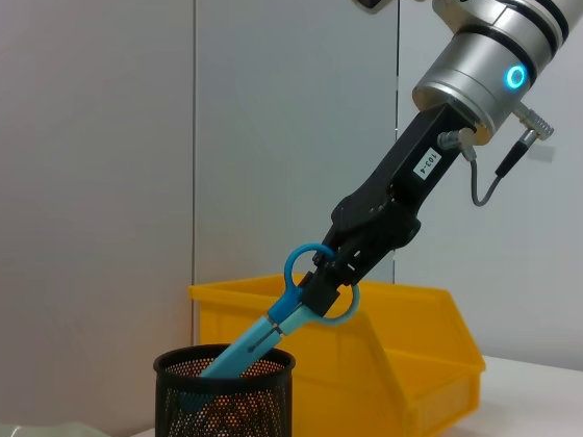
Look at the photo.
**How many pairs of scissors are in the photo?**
There is one pair of scissors.

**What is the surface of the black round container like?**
A mesh of tiny holes

**Does point <480, 70> lie farther from the camera than point <289, 210>? Return a boolean.**
False

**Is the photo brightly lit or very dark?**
Brightly lit

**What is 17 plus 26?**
17 plus 26 equals 43.

